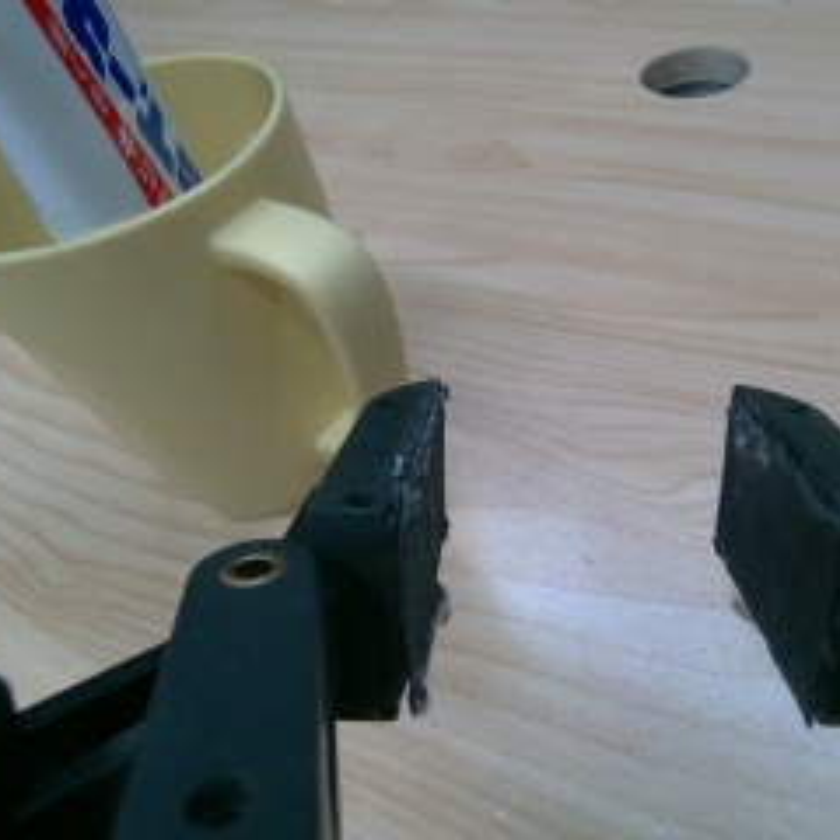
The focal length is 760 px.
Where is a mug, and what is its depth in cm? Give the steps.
Position in the image: (201, 316)
Edge pixels: (67, 391), (295, 126)
Apparent size = sqrt((295 - 67)**2 + (391 - 126)**2) = 350 px
Physical size ~ 8.0 cm
Distance = focal length * physical size / apparent size = 760 * 8.0 / 350 = 17.4 cm
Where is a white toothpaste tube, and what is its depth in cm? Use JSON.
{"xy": [43, 57], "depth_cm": 12.2}
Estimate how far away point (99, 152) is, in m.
0.135
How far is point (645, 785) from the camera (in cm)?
15.7
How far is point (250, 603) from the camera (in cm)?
6.5
